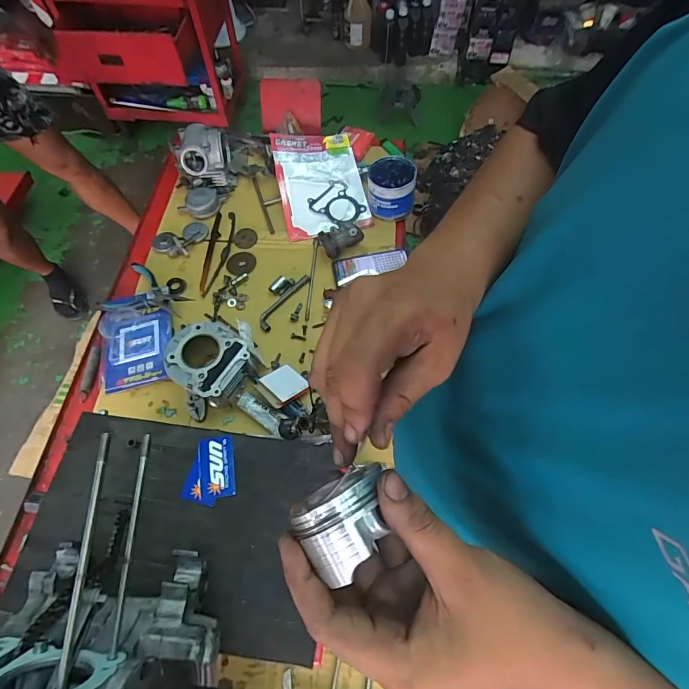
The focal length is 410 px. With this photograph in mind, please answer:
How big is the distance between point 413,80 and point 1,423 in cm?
255.7

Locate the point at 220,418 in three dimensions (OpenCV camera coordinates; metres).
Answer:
(-0.214, 0.128, 0.705)

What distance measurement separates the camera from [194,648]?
0.370 m

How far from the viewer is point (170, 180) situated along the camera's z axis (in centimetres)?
95.0

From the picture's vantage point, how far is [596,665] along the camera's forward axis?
19.5 centimetres

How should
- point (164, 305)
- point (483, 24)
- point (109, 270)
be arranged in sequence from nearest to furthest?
point (164, 305)
point (109, 270)
point (483, 24)

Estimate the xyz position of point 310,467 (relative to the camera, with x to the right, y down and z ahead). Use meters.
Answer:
(-0.042, 0.152, 0.506)

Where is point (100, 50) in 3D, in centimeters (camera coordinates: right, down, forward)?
(-90.1, -108.3, 150.5)

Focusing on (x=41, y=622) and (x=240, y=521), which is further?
(x=240, y=521)

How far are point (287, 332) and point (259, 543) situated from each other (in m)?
0.399

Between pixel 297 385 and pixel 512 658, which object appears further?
pixel 297 385

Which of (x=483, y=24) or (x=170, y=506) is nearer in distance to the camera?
(x=170, y=506)

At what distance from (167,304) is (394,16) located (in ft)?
7.451

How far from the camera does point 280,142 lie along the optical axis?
0.958 m

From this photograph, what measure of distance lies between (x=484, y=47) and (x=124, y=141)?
78.58 inches

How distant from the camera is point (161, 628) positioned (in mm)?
378

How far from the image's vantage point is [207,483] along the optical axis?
0.502 m

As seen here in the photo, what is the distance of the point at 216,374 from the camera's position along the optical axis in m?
0.653

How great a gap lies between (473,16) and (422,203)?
50.85 inches

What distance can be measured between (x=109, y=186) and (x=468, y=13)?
6.833ft

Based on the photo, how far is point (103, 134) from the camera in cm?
205.4

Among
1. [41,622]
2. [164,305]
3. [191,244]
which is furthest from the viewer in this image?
[191,244]

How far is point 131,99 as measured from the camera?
1906 mm
